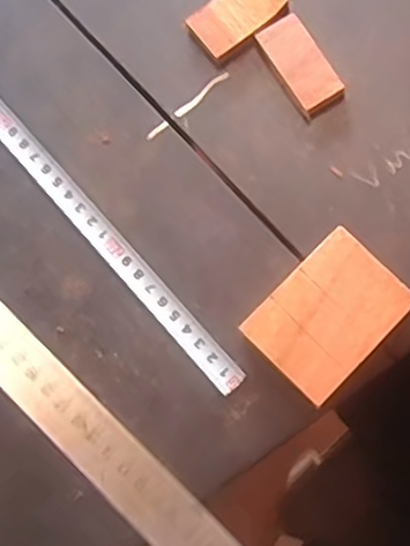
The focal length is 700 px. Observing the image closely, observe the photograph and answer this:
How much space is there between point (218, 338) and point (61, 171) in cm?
12.8

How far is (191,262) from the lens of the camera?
38.5 centimetres

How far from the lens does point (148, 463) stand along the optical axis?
0.328m

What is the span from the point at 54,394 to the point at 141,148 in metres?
0.144

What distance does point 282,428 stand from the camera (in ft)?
1.190

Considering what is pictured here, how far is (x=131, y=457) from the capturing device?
0.328 meters

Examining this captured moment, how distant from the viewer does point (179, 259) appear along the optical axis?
1.266ft

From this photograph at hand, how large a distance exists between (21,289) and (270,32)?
7.71 inches

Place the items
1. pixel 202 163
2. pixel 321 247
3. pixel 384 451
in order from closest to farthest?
pixel 321 247
pixel 202 163
pixel 384 451

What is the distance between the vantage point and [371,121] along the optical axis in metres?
0.382

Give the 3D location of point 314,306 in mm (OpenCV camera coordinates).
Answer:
(54, 16, 343)

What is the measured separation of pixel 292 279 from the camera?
13.65 inches

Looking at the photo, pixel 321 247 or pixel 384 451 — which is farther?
pixel 384 451

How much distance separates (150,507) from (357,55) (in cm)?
26.2

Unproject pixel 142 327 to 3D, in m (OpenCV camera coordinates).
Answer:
(-0.032, 0.028, 0.381)

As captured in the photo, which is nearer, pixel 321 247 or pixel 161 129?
pixel 321 247

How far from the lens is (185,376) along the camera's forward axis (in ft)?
1.223

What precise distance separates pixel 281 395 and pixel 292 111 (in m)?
0.156

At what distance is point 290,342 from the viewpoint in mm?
342

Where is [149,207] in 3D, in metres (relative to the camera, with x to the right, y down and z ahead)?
(-0.029, -0.036, 0.394)

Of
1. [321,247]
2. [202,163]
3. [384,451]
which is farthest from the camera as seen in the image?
[384,451]

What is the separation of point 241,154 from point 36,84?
0.411 ft
